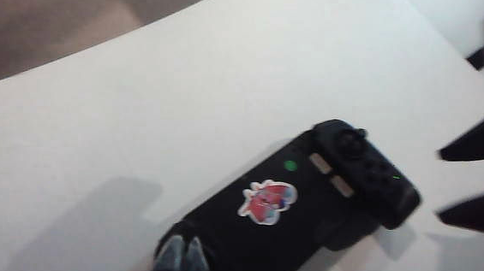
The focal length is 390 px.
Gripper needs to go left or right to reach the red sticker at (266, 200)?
Right, that's it.
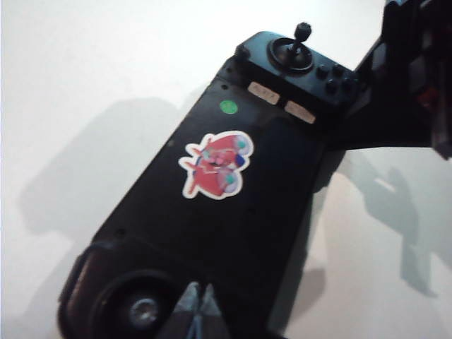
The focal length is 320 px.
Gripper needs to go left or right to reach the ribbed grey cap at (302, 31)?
Right, that's it.
